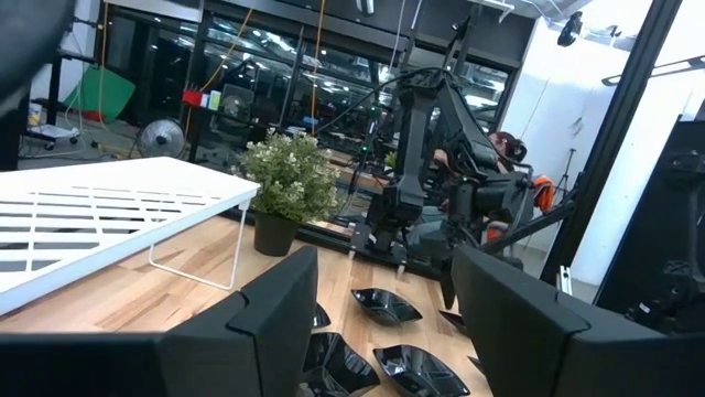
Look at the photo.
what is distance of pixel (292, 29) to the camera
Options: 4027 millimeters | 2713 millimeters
4027 millimeters
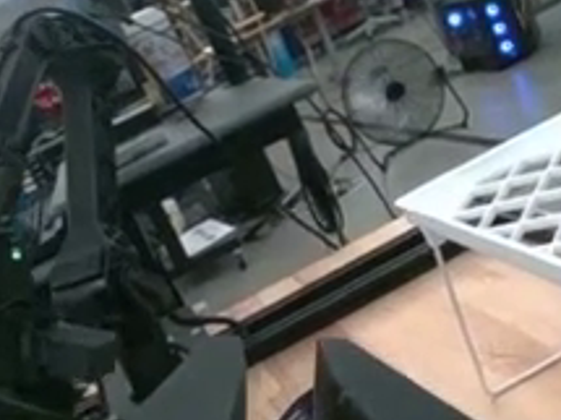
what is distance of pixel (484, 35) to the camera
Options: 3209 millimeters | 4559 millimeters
4559 millimeters
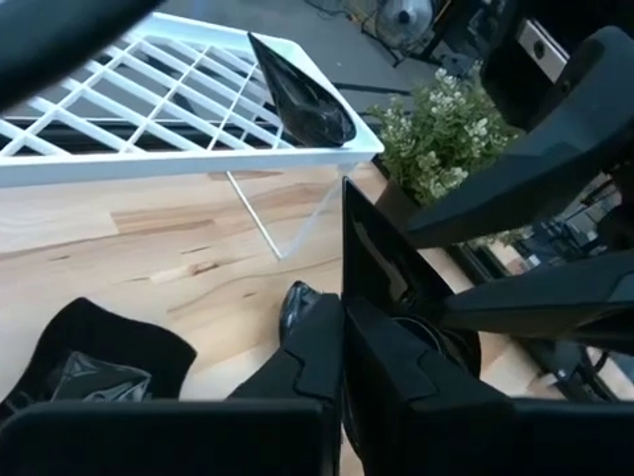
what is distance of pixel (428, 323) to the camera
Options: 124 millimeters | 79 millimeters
124 millimeters
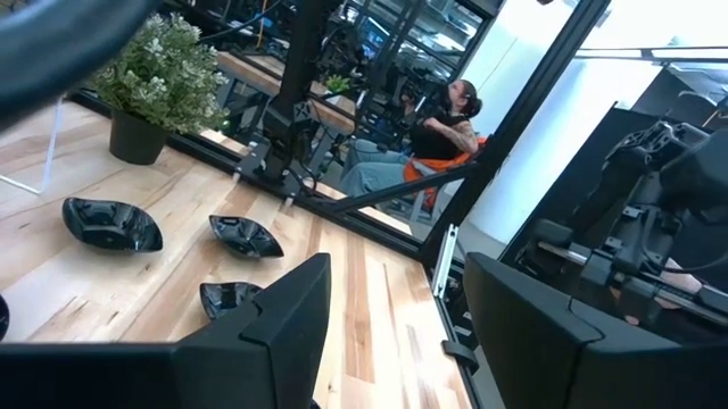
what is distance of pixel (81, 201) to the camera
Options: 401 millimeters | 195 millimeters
401 millimeters
